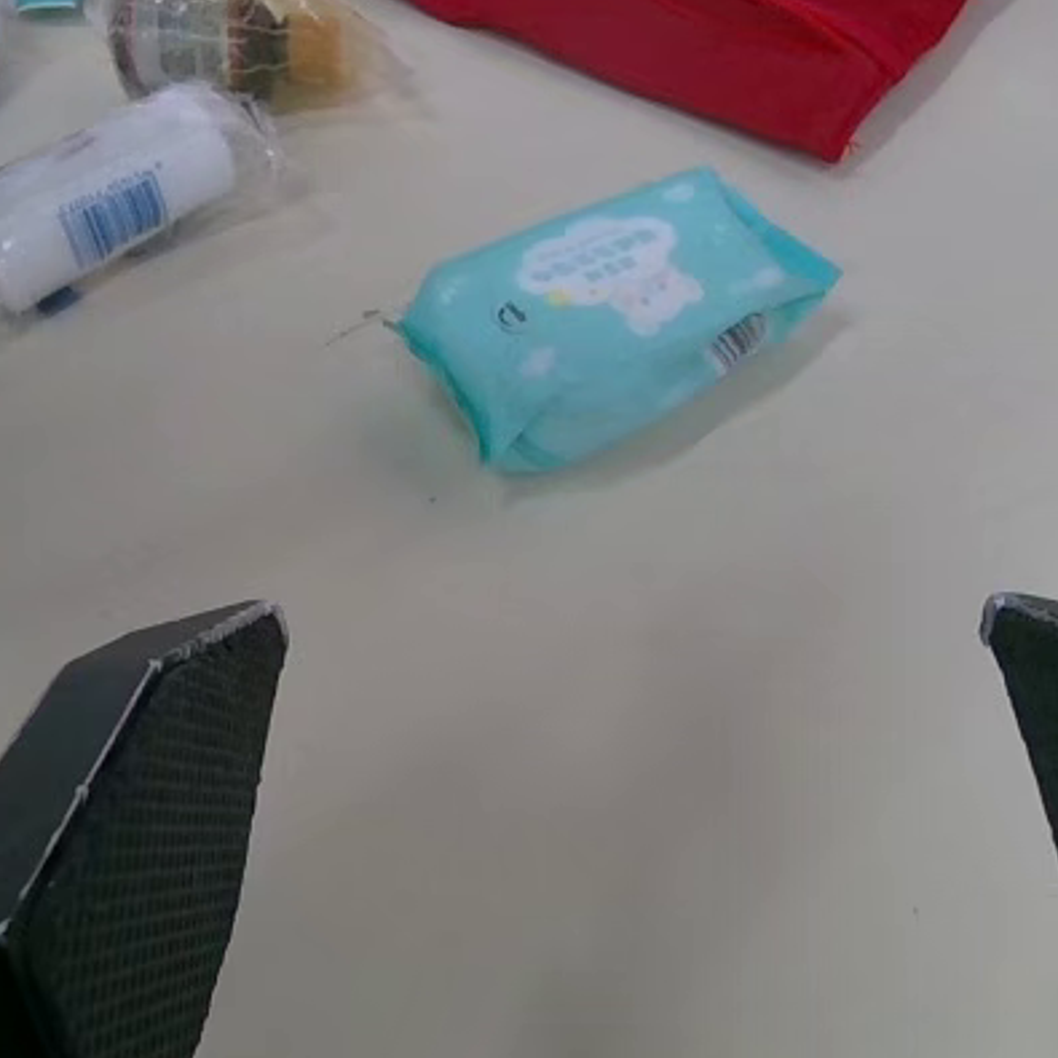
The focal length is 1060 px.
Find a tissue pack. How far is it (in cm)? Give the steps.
Pixel: (617, 306)
Edges: (564, 214), (679, 405)
Size in the image = √((679 − 564)² + (405 − 214)²) = 223 px
True size ≈ 4.8 cm
Distance = focal length × true size ÷ size in the image = 1060 × 4.8 ÷ 223 = 22.8 cm
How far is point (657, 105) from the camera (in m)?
0.298
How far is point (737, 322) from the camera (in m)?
0.223
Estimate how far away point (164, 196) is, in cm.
24.2
